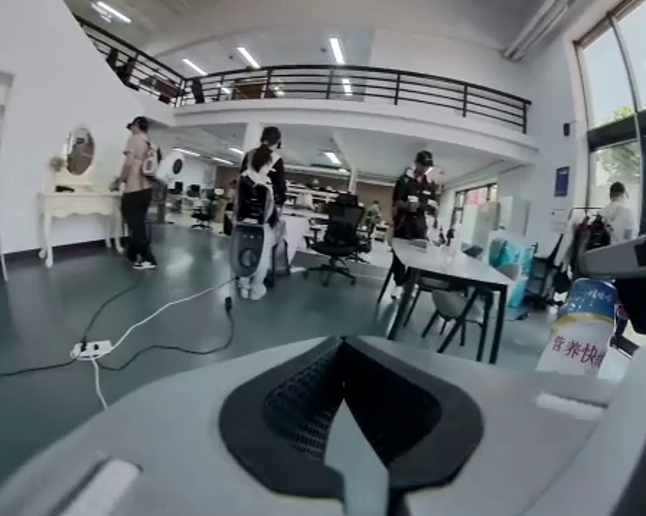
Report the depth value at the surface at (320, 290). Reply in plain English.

The distance from the camera to the surface at (320, 290) comes out to 2.50 m.

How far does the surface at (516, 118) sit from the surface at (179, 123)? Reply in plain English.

The estimated distance from the surface at (516, 118) to the surface at (179, 123) is 7.56 m.

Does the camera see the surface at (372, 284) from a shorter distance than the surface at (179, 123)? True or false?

true

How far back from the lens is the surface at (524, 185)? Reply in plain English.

The distance from the camera to the surface at (524, 185) is 3.05 m.

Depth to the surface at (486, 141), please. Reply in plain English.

The camera is separated from the surface at (486, 141) by 2.80 m.

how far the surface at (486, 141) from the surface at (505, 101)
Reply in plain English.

The straight-line distance between the surface at (486, 141) and the surface at (505, 101) is 1.23 m.

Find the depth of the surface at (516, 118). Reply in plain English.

The distance between the lens and the surface at (516, 118) is 2.74 m.

